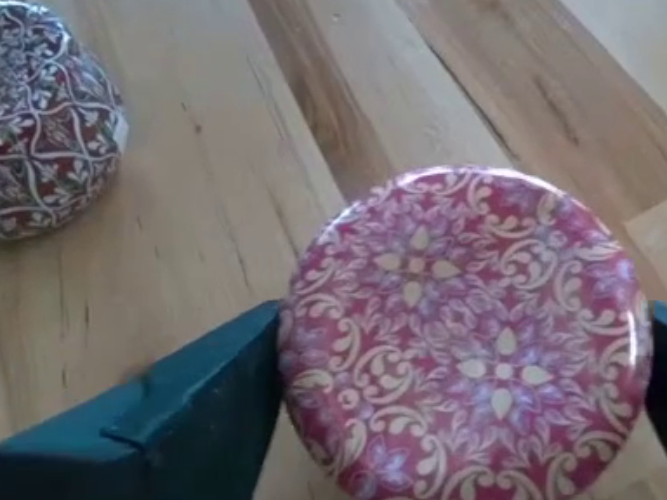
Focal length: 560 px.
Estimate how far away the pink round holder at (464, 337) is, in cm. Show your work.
True size: about 5.9 cm
Edges: (280, 349), (650, 349)
Apparent size = 650 - 280 = 370 px
Distance = focal length * true size / apparent size = 560 * 5.9 / 370 = 8.9 cm
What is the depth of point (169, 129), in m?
0.174
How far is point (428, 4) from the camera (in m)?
0.184
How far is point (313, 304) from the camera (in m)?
0.094
